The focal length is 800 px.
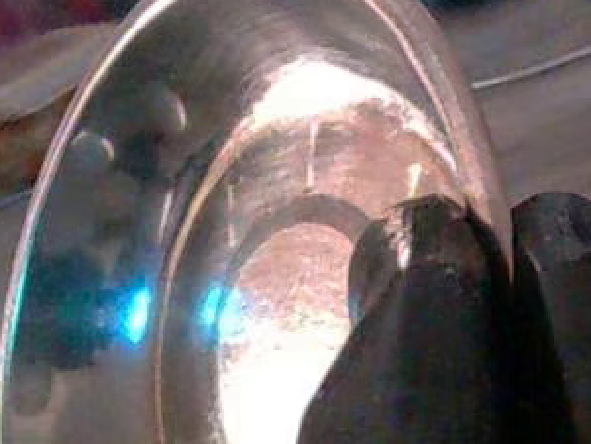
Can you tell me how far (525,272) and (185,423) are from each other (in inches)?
4.71

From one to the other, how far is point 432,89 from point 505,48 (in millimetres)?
348

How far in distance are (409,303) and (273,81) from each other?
3.93 inches

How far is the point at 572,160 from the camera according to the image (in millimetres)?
299

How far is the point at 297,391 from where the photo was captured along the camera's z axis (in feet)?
0.510

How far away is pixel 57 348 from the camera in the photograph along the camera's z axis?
0.190 metres

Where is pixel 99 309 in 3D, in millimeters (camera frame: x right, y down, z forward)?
(-44, 20, 192)

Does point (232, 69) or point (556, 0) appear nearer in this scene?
point (232, 69)

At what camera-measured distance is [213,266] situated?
0.182 metres

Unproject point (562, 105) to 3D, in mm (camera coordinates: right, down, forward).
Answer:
(119, -52, 342)

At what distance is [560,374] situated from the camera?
0.065 meters

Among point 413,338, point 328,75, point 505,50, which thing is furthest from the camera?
point 505,50

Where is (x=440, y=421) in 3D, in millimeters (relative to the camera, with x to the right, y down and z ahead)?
(11, 16, 62)

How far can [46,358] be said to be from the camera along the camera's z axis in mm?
190

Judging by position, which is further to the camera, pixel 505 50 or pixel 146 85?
pixel 505 50

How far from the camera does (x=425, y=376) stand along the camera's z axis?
2.55 inches

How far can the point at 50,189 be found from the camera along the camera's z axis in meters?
0.187

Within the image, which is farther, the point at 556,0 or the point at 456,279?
the point at 556,0

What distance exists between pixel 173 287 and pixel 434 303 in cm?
12.5

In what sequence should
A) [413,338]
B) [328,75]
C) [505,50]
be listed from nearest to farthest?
[413,338]
[328,75]
[505,50]

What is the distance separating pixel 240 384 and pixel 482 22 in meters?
0.354

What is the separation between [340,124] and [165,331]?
0.069 metres

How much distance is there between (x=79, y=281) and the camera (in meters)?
0.192
